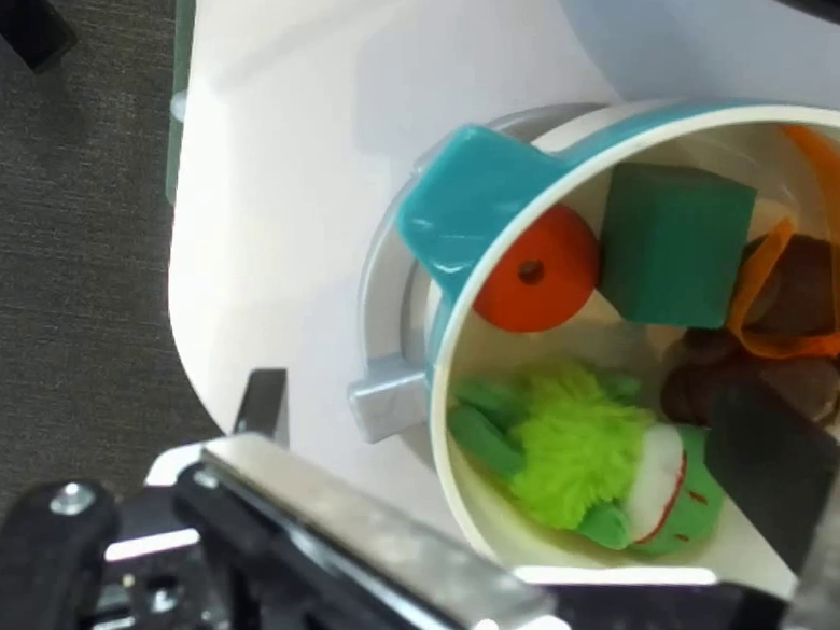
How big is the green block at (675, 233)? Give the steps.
True size ~ 3.9 cm
Edges: (659, 323), (687, 167)
Size in the image = sqrt((687 - 659)**2 + (323 - 167)**2) = 158 px
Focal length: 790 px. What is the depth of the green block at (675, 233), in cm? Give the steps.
Distance = focal length * true size / size in the image = 790 * 3.9 / 158 = 19.5 cm
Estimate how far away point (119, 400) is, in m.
1.156
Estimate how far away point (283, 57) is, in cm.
22.5
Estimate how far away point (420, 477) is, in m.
0.259
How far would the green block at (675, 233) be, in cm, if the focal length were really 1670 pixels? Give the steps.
Distance = focal length * true size / size in the image = 1670 * 3.9 / 158 = 41.2 cm
